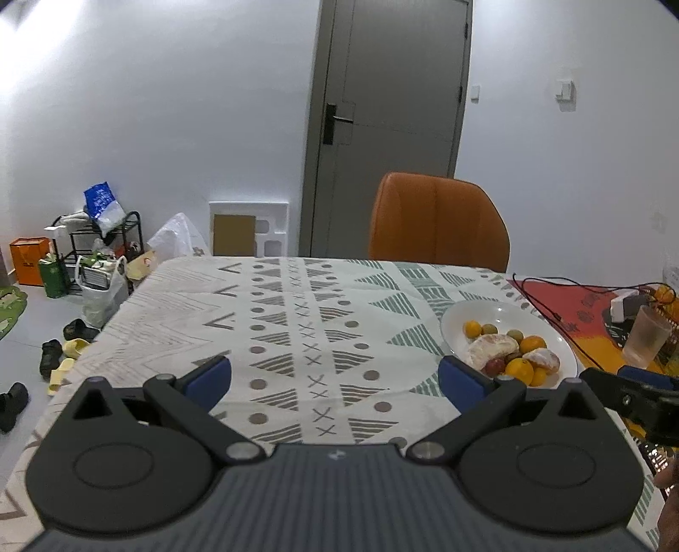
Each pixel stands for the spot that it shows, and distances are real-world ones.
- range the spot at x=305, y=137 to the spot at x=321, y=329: 1.44 meters
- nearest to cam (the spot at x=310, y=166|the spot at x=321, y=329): The spot at x=321, y=329
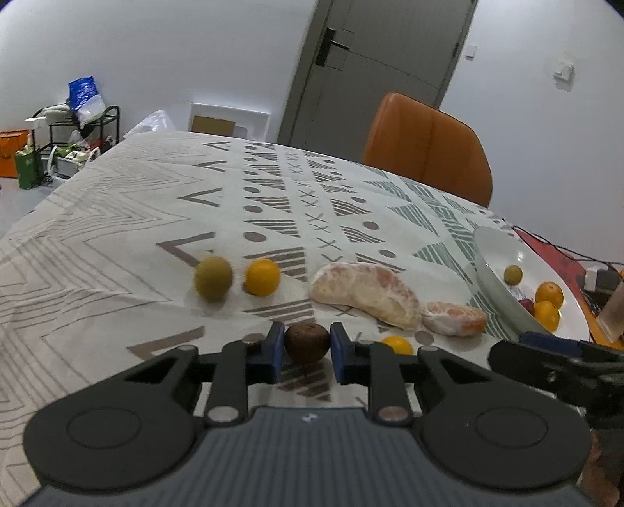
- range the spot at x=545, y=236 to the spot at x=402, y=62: 1.20 meters
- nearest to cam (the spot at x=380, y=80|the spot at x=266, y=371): The spot at x=266, y=371
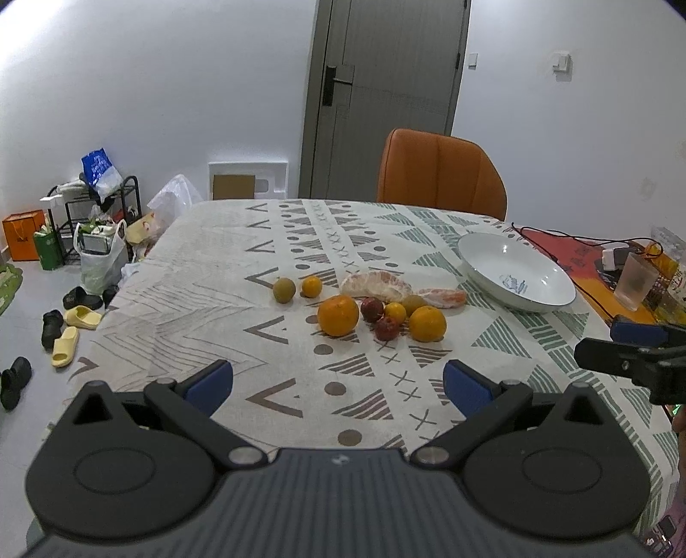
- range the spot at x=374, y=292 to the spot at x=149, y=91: 1.78 meters
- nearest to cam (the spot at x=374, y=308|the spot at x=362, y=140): The spot at x=374, y=308
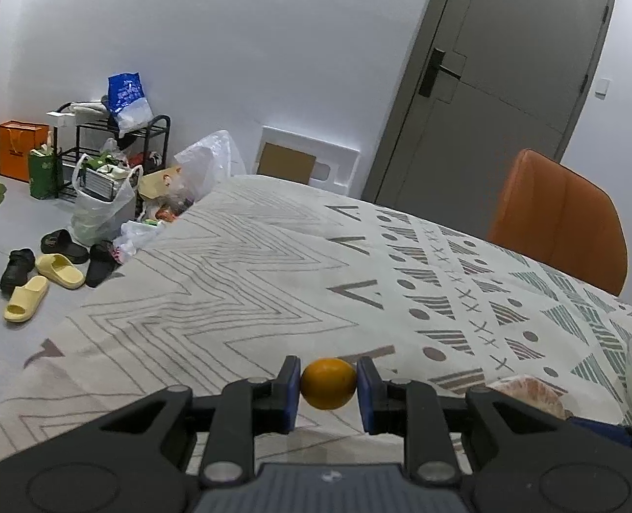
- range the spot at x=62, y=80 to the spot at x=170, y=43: 0.72 meters
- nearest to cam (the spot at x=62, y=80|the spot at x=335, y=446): The spot at x=335, y=446
